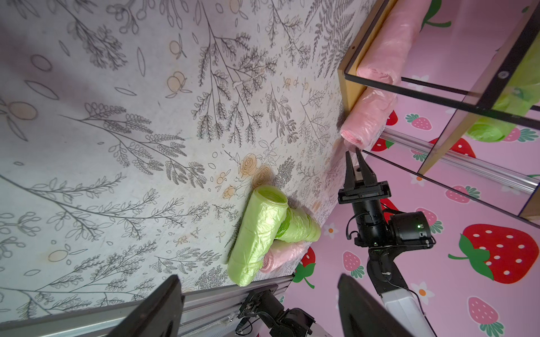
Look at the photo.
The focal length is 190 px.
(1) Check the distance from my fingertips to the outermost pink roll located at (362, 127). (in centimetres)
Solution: Looks like 34.2 centimetres.
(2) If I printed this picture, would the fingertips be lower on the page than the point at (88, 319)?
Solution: No.
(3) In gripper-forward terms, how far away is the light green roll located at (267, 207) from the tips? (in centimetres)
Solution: About 13.1 centimetres.
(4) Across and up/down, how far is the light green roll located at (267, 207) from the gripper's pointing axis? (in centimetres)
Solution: Go 0.5 centimetres to the right and 5.3 centimetres down.
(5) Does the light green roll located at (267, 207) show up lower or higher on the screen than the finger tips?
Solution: The light green roll located at (267, 207) is higher in the photo.
